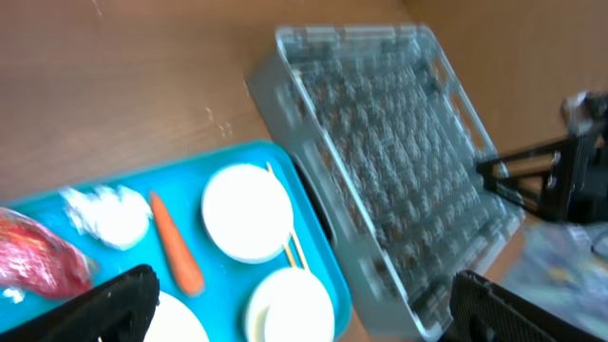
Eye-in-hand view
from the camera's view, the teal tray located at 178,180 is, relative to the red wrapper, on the right.
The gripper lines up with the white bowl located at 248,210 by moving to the left.
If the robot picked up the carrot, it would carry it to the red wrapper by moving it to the left in the frame.
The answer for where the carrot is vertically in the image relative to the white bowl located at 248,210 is down.
